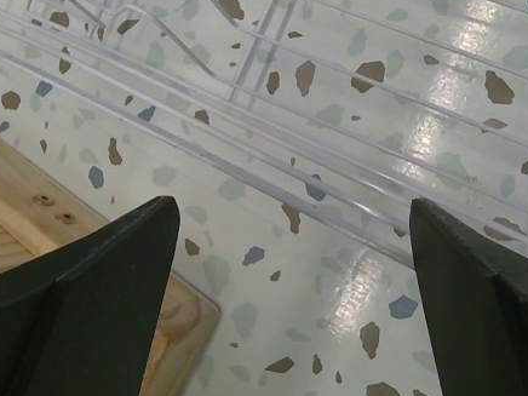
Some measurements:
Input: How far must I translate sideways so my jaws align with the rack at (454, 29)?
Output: 0.084 metres right.
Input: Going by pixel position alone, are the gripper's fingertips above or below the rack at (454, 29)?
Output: Below.
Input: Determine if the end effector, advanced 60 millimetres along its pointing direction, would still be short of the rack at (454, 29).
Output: Yes.
